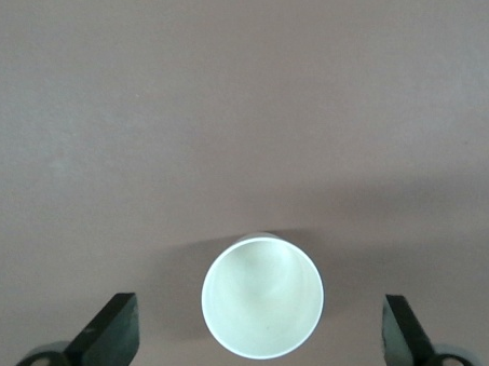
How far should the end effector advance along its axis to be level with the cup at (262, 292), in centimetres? 17.1
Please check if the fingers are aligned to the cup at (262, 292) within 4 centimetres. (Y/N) N.
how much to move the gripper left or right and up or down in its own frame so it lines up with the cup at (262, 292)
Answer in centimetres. left by 0.9 / down by 6.1
